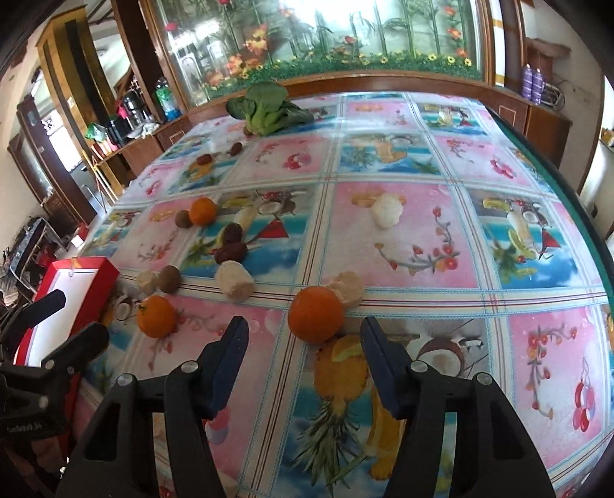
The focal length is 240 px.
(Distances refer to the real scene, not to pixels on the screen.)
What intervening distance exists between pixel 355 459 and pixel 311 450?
0.083 feet

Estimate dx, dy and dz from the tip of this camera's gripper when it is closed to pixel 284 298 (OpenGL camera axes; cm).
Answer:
(-1.6, 0.8, -3.9)

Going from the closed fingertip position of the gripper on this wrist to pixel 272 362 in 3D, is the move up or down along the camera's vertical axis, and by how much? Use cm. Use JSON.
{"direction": "down", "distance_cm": 2.9}

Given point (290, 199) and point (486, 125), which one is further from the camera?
point (486, 125)

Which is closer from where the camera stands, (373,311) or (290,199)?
(373,311)

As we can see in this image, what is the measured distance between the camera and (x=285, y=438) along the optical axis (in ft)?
0.348

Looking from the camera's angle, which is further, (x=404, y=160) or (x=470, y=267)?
(x=404, y=160)

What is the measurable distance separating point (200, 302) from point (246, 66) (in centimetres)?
131.8

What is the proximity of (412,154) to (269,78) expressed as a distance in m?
1.139

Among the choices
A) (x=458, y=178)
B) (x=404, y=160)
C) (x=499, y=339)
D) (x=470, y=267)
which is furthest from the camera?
(x=404, y=160)

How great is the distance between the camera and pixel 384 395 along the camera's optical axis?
0.237 ft

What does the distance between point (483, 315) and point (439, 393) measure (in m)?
0.102

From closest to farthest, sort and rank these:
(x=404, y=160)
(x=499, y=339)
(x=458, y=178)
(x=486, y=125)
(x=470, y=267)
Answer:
(x=499, y=339)
(x=470, y=267)
(x=458, y=178)
(x=404, y=160)
(x=486, y=125)

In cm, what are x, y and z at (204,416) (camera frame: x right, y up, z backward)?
(-3.3, -5.2, -6.0)

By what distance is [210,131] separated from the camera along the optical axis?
1.653 feet

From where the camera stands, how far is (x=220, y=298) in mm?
180

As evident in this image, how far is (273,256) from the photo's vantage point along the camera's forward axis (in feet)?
0.641

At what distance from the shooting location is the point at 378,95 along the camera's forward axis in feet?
1.307

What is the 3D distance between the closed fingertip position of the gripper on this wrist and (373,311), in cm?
4.8

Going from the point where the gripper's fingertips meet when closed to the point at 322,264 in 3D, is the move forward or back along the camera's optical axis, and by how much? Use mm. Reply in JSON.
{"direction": "forward", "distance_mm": 52}

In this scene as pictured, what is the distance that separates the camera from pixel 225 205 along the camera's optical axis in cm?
26.0

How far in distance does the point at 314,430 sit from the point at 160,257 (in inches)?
8.98

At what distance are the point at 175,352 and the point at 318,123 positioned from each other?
405 mm

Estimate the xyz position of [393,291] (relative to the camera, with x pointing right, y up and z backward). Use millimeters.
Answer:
(61, -22, -153)

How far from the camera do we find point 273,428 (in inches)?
4.38

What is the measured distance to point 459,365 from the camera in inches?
4.35

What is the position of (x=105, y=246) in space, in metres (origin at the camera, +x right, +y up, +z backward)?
(-0.324, 0.021, -0.283)
